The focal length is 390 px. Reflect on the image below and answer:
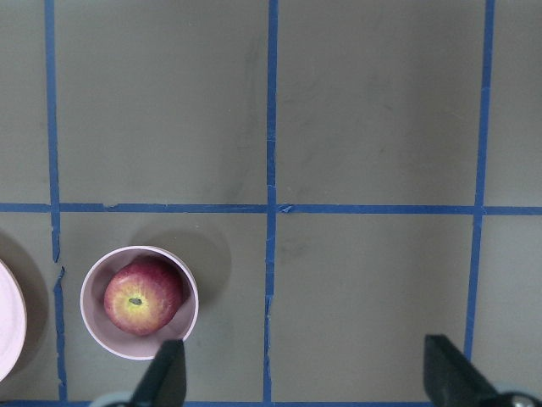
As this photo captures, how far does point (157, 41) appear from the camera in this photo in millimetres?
424

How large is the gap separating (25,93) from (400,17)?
41.7 centimetres

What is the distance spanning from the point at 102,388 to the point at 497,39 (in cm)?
60.3

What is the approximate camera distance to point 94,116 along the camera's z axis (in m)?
0.432

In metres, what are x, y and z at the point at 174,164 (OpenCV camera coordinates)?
(-0.108, -0.045, 0.439)

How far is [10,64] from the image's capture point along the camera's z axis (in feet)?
1.395

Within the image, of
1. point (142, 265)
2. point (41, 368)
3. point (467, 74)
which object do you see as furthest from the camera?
point (41, 368)

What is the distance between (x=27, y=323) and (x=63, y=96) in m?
0.265

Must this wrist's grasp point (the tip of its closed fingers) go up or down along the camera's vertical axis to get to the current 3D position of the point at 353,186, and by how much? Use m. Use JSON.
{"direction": "up", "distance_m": 0.078}

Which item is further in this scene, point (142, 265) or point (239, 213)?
point (239, 213)

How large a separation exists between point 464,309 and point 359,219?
0.544ft

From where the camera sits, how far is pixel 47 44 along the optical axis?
0.423 m

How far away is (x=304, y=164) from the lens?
17.32 inches

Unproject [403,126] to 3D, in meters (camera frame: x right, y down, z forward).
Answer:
(0.146, -0.087, 0.437)

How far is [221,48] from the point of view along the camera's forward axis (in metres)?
0.425

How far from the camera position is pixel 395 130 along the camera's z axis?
1.434 feet

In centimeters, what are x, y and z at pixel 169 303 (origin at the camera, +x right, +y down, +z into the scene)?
(-10.3, 9.8, 39.4)

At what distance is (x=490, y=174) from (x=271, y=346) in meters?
0.320

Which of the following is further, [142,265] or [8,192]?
[8,192]

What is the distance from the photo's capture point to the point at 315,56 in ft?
1.402

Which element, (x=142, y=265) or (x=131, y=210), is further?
(x=131, y=210)

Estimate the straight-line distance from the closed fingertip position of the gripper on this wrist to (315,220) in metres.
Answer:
0.292

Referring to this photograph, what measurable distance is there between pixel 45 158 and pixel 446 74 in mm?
454

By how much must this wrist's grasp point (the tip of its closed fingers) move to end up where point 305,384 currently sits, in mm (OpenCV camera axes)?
(27, 156, 308)

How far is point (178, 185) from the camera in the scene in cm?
44.1

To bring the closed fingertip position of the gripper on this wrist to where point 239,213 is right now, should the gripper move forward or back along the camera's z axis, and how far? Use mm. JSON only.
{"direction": "forward", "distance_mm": 285}

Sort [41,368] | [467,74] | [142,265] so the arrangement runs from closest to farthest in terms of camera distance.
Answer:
[142,265] < [467,74] < [41,368]
